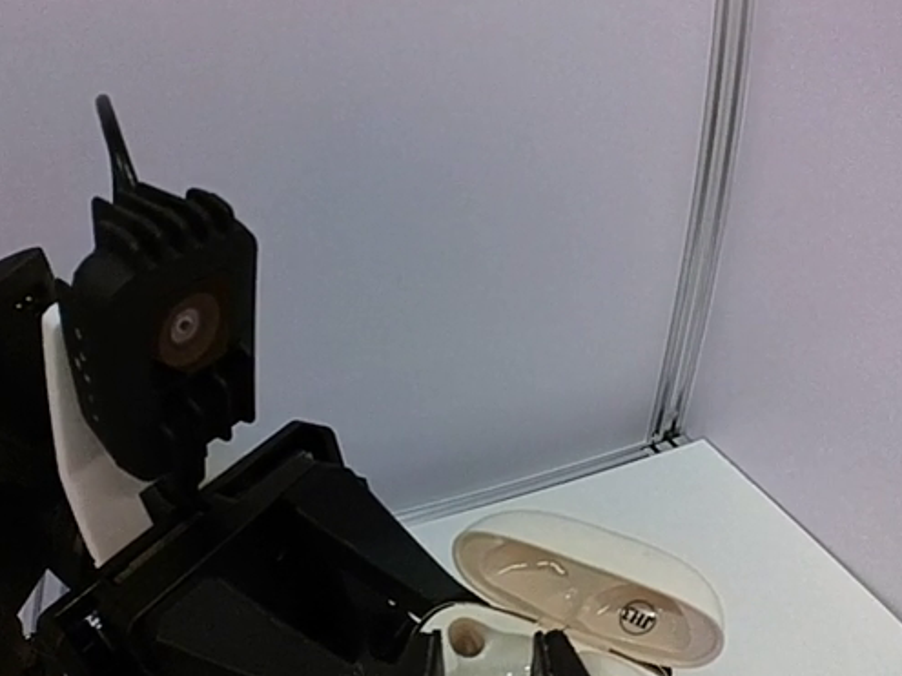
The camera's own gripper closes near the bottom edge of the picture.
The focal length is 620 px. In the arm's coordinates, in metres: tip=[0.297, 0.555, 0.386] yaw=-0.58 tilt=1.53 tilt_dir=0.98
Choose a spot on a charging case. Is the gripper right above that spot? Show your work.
Charging case: pixel (636, 613)
Where the gripper would land: (487, 673)
Gap right in the image: about 0.027 m
Gap up in the image: about 0.009 m
Image right, in the arm's axes = (cos(yaw), sin(yaw)) = (cos(-0.58), sin(-0.58)) = (0.836, -0.548)
Image up, in the arm's axes = (-sin(yaw), cos(yaw)) = (0.548, 0.836)
Move = gap right * image right + gap up * image up = 0.027 * (0.836, -0.548) + 0.009 * (0.548, 0.836) = (0.028, -0.007) m
New position = tip + move = (0.297, 0.555) + (0.028, -0.007) = (0.325, 0.548) m
Length of the move = sqrt(0.028^2 + (-0.007)^2) = 0.029 m
Lined up (within 0.02 m)? 0.029 >= 0.02, so no
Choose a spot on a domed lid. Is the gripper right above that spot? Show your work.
Domed lid: pixel (560, 571)
Where the gripper would land: (487, 673)
Gap right in the image: about 0.014 m
Gap up in the image: about 0.019 m
Image right, in the arm's axes = (cos(yaw), sin(yaw)) = (cos(-0.58), sin(-0.58)) = (0.836, -0.548)
Image up, in the arm's axes = (-sin(yaw), cos(yaw)) = (0.548, 0.836)
Move = gap right * image right + gap up * image up = 0.014 * (0.836, -0.548) + 0.019 * (0.548, 0.836) = (0.022, 0.008) m
New position = tip + move = (0.297, 0.555) + (0.022, 0.008) = (0.319, 0.563) m
Length of the move = sqrt(0.022^2 + 0.008^2) = 0.023 m
Lined up (within 0.02 m)? 0.023 >= 0.02, so no
